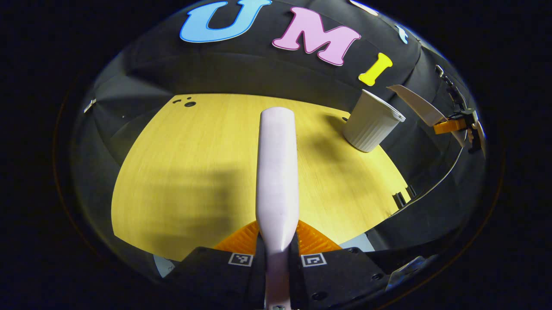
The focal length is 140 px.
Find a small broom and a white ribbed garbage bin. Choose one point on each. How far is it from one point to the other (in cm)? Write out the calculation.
Small broom: pixel (276, 172), depth ≈ 11.2 cm
White ribbed garbage bin: pixel (371, 126), depth ≈ 43.6 cm
Offset in the image plane ≈ 40.4 cm
Depth offset = 43.6 - 11.2 = 32.4 cm
Distance = sqrt(offset in the image plane^2 + depth offset^2) = sqrt(40.4^2 + 32.4^2) = 51.8 cm
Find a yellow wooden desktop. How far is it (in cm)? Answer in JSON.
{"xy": [185, 172], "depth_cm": 29.9}
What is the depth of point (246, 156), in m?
0.387
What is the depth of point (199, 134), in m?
0.404
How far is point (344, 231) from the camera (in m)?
0.271
